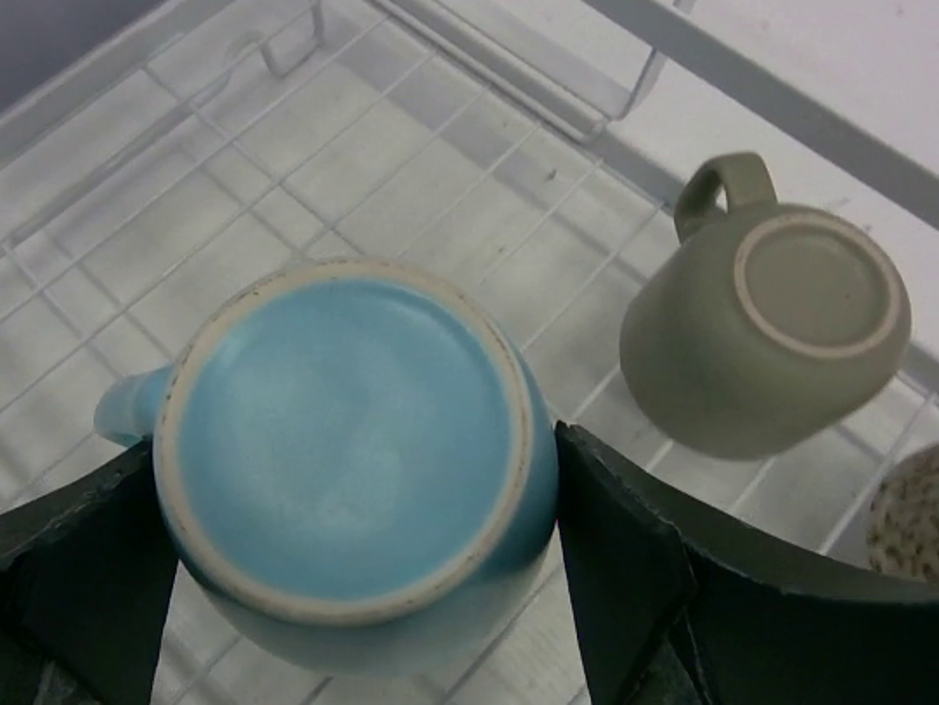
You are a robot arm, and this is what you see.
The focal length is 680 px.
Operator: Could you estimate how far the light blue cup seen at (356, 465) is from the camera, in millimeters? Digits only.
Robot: 107
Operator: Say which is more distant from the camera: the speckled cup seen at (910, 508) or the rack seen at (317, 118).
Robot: rack
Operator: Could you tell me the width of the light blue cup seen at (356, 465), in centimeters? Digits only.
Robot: 6.2
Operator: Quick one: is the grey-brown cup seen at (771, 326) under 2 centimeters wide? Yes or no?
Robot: no
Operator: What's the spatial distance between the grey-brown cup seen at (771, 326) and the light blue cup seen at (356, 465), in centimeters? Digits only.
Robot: 11.1
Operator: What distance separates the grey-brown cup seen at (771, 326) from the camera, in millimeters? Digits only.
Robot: 160
